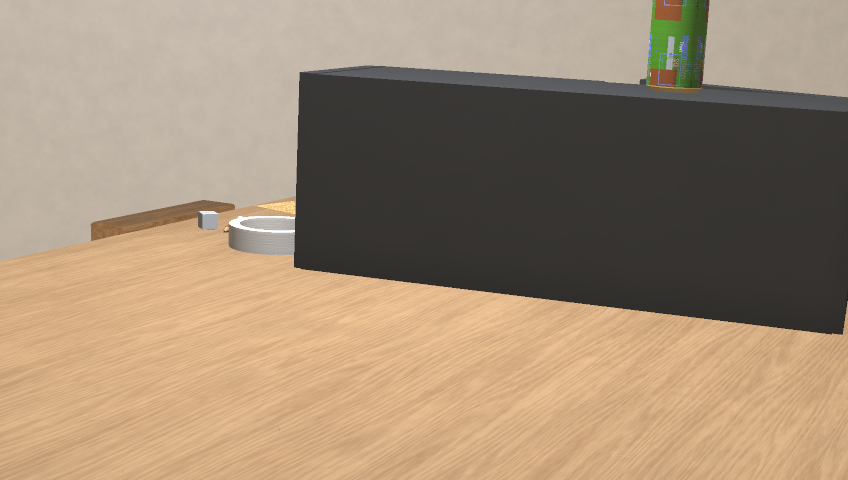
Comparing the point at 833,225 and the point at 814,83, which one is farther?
the point at 814,83

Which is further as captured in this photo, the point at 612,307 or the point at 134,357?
the point at 612,307

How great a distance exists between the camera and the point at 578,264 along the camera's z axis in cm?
120.4

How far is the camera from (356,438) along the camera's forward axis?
32.24 inches

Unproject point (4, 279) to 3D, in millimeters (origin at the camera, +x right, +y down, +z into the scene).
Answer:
(-382, 36, 1195)

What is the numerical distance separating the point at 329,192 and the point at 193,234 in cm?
24.1

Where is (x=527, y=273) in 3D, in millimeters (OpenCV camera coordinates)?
(96, 31, 1221)

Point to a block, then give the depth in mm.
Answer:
[207,220], 1479 mm

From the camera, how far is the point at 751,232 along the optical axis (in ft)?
3.765

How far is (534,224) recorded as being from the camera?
1212 millimetres

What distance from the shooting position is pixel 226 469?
0.756 metres

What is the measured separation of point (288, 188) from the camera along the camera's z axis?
14.156ft

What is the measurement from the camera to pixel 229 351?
3.273 feet

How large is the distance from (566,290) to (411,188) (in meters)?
0.175

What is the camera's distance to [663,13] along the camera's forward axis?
1.234 m

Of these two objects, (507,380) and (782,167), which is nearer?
(507,380)

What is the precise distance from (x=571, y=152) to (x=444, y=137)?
12.2 cm

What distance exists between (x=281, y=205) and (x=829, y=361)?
2.646ft
